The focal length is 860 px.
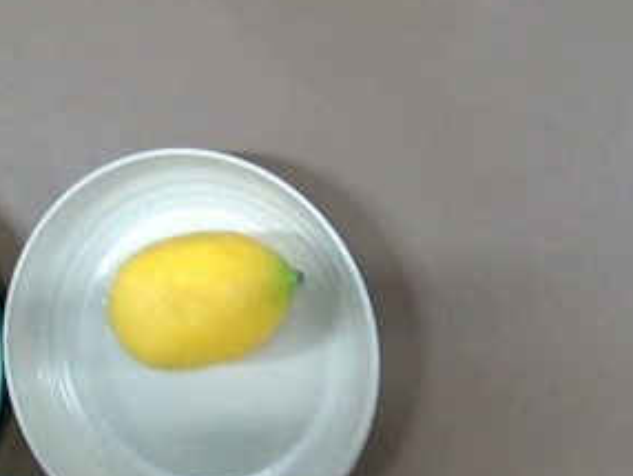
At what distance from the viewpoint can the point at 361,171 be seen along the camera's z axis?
417 millimetres

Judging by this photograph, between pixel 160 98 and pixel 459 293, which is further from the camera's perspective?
pixel 160 98

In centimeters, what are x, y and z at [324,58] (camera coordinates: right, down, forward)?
(0.4, -8.6, 41.9)

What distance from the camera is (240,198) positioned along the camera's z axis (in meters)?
0.422

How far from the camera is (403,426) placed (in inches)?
16.44

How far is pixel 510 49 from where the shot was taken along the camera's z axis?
392 mm

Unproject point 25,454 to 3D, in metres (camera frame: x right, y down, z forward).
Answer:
(-0.162, 0.121, 0.480)

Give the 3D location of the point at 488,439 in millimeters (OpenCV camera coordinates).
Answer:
(83, 97, 405)

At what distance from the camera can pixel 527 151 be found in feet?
1.286

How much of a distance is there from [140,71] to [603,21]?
0.748 feet

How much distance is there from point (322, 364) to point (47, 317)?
0.147m

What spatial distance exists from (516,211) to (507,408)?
0.094 metres

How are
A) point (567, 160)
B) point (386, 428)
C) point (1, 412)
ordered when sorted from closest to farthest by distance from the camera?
point (567, 160) < point (386, 428) < point (1, 412)

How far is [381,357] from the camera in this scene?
41.9cm

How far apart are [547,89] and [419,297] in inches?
4.47

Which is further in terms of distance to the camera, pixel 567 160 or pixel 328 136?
pixel 328 136

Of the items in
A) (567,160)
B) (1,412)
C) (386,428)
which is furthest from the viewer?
(1,412)

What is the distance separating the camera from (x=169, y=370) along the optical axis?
44.0 centimetres

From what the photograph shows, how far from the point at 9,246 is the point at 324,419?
0.654 feet

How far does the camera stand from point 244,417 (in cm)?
43.1

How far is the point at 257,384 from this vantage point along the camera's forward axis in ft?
1.406

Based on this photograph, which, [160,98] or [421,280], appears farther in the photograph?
[160,98]

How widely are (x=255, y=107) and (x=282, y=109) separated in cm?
1.4
